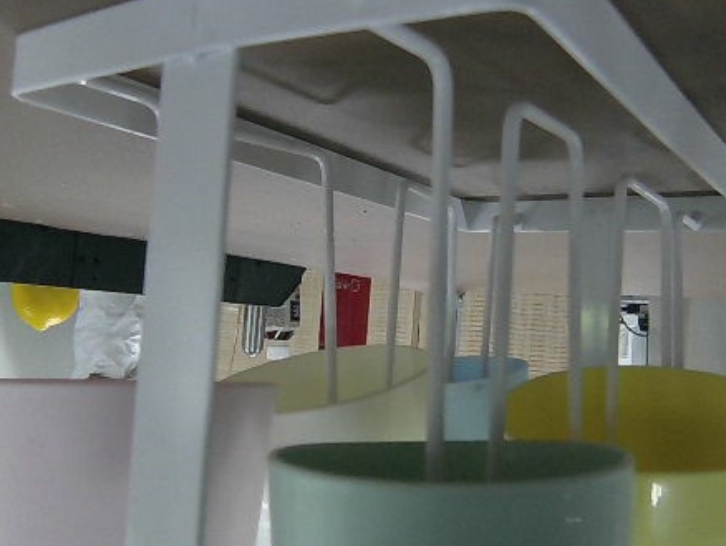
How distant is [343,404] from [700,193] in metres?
0.173

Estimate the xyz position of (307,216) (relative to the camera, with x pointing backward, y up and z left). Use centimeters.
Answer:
(-44.8, 3.3, 3.2)

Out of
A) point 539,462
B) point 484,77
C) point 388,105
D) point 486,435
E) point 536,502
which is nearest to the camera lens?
point 536,502

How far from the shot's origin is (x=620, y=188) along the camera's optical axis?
0.262 m

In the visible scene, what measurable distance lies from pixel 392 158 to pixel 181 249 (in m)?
0.154

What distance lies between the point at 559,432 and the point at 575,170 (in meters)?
0.070

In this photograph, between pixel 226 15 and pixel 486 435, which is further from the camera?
pixel 486 435

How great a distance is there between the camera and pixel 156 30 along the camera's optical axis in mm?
148

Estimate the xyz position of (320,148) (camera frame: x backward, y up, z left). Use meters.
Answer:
(-0.272, 0.044, 0.015)

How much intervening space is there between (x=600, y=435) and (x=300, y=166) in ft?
0.427

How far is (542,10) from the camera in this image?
10.8cm

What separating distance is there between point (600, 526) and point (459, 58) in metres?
0.103

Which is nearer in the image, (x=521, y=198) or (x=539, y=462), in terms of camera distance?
(x=539, y=462)

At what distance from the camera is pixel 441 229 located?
0.139m

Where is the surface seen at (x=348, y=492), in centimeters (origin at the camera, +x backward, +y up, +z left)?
(-11.8, -3.4, 0.2)

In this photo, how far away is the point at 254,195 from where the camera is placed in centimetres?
38.6

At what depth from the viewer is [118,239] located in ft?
2.194

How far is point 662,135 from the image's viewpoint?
16.4cm

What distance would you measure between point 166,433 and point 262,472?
0.050m

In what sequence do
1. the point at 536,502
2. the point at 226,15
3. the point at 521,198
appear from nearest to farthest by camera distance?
the point at 536,502, the point at 226,15, the point at 521,198

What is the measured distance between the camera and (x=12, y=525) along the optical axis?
154 mm

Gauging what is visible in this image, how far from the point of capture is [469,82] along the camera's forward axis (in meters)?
0.188

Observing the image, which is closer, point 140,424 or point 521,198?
point 140,424
